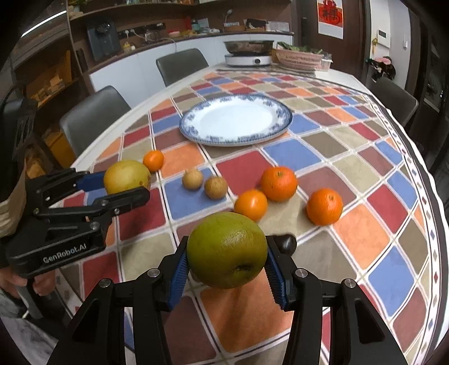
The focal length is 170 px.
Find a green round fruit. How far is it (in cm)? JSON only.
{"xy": [226, 247], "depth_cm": 8.5}
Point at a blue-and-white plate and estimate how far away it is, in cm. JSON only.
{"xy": [240, 119], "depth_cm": 31.2}
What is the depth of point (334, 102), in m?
0.370
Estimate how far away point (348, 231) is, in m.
0.156
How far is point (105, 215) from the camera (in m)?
0.098
